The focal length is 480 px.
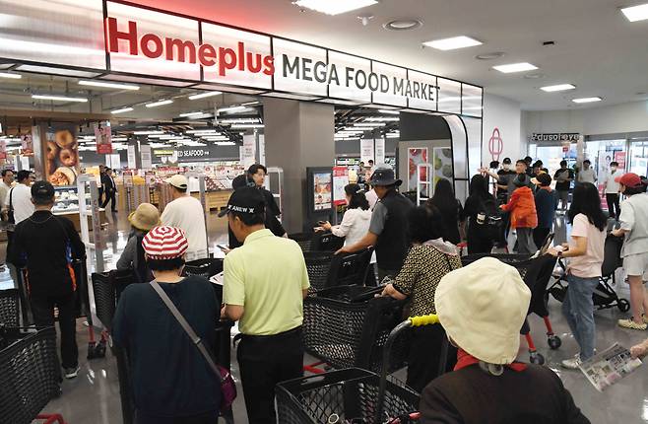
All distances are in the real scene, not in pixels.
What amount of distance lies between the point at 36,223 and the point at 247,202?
240cm

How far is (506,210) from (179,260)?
6240 mm

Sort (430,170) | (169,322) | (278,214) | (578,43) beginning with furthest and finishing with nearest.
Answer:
(430,170) → (578,43) → (278,214) → (169,322)

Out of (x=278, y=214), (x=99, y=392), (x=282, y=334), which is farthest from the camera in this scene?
(x=278, y=214)

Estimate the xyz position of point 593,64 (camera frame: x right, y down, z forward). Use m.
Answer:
(5.07, -2.77, 9.09)

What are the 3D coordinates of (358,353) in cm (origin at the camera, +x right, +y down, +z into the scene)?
(21, 83, 285)

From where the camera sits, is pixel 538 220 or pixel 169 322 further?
pixel 538 220

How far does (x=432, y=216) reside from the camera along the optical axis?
2.76m

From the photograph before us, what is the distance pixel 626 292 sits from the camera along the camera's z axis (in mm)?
6594

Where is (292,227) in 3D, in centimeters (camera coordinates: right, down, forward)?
(-53, 26, 830)

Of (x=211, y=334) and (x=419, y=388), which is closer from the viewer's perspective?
(x=211, y=334)

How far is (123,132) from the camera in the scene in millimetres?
23984

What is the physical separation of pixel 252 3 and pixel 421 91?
4.91 m

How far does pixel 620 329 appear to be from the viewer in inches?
205

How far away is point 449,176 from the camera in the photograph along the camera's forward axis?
38.9 ft

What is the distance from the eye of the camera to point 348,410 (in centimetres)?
202

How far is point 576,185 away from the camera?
418 cm

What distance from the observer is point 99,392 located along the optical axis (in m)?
3.88

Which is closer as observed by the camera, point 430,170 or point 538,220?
point 538,220

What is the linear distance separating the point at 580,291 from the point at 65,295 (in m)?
4.35

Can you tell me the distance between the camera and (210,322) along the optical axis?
7.10 feet

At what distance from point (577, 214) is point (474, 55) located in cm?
475

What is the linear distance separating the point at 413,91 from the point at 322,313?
6866 mm
